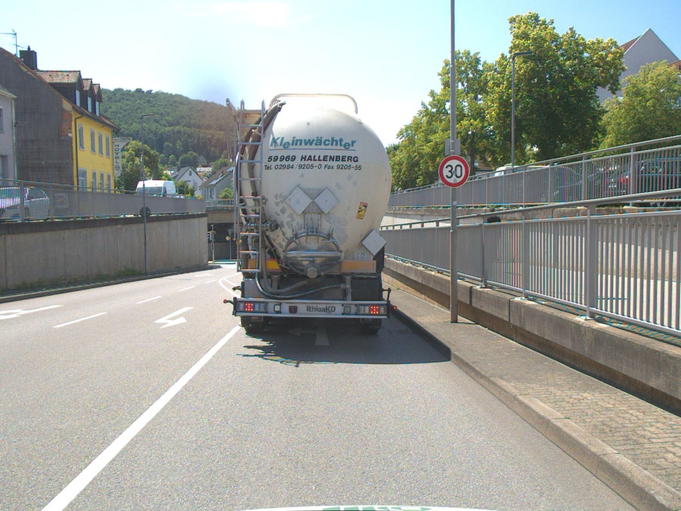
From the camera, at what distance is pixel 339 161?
10131 mm

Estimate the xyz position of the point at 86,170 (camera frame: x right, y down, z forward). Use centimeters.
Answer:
(-1989, -633, 5378)

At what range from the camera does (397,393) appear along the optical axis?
7.47 meters

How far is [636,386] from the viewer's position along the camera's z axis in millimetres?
6666

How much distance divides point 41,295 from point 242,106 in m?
13.8

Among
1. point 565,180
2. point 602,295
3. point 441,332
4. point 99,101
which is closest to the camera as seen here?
point 602,295

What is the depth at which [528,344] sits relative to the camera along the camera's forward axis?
390 inches

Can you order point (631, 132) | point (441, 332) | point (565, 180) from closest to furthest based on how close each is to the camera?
1. point (441, 332)
2. point (565, 180)
3. point (631, 132)

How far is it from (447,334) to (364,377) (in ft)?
11.7

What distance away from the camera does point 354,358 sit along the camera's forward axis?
990 cm

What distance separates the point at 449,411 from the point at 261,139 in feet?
17.5

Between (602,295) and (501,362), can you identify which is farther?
(501,362)

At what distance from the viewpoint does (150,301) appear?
2029cm

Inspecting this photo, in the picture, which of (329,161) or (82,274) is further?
(82,274)

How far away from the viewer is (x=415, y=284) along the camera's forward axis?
21036 mm

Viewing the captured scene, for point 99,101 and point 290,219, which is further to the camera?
point 99,101

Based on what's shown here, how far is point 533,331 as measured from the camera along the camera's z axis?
31.7ft

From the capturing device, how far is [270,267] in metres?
10.7

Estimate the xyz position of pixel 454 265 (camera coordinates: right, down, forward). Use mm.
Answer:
(2570, 228, 15526)

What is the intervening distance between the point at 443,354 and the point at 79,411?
18.2 feet

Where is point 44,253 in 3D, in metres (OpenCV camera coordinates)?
(-10.47, -0.08, 24.35)

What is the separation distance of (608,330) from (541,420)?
156cm

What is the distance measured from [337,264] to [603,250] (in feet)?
13.8
